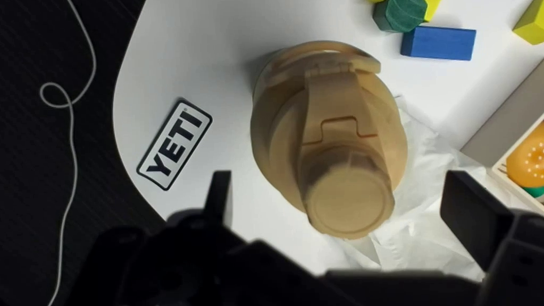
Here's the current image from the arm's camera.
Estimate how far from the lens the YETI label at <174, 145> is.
The depth of the YETI label at <174, 145> is 43.0 cm.

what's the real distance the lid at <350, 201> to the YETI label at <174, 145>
The vector from the lid at <350, 201> to the YETI label at <174, 145> has a length of 30.0 cm.

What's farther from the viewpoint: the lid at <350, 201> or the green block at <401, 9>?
Out of the lid at <350, 201> and the green block at <401, 9>, the one further from the camera is the green block.

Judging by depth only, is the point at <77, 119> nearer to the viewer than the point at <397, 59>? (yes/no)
No.

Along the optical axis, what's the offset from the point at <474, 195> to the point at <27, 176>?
Taking the point at <474, 195> as the reference, the point at <27, 176> is farther away by 111.1 cm.

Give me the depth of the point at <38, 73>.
The z-distance from the camera to the point at <38, 73> is 114.8 cm.

